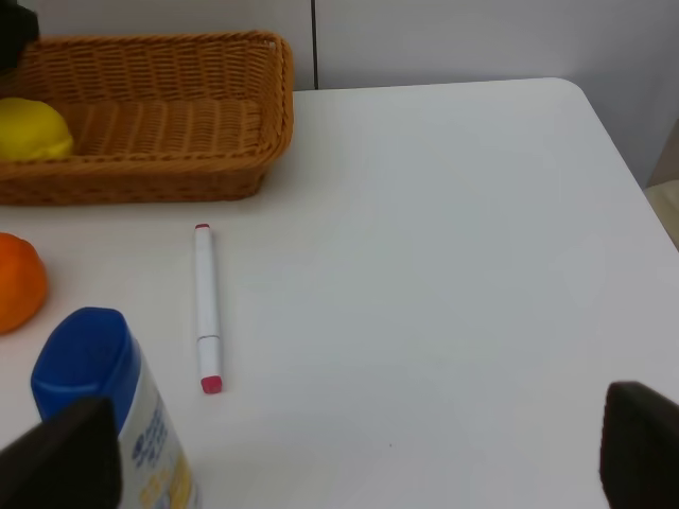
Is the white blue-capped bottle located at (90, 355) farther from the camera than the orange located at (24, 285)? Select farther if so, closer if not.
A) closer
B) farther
A)

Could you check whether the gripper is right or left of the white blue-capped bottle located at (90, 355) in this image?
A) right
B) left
A)

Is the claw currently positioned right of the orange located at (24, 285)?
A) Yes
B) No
A)

